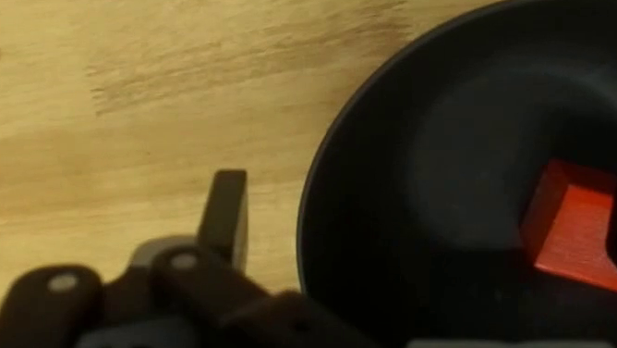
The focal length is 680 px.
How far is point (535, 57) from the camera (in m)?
0.26
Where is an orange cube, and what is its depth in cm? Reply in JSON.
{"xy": [583, 228], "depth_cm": 24.6}
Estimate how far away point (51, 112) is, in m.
0.29
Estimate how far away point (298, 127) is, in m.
0.28
